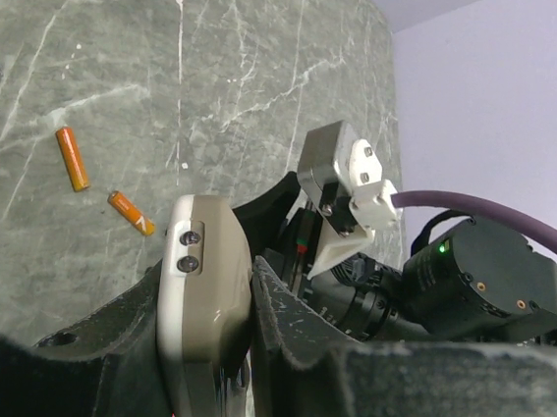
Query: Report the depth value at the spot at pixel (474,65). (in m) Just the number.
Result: 0.868
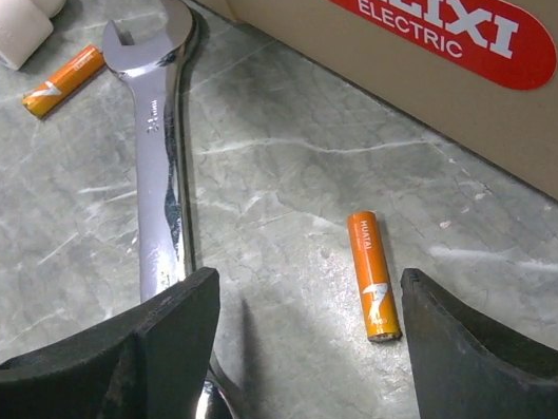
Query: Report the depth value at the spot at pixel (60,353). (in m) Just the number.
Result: 0.083
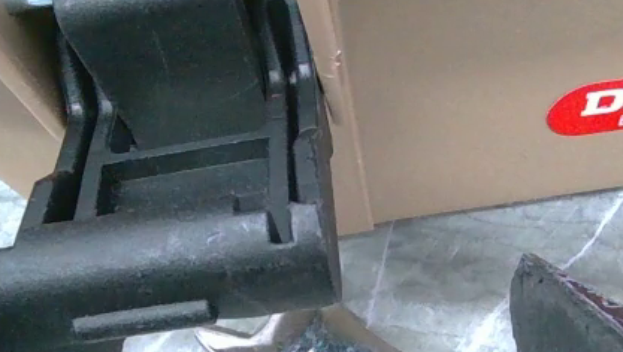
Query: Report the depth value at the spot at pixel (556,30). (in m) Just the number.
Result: 0.155
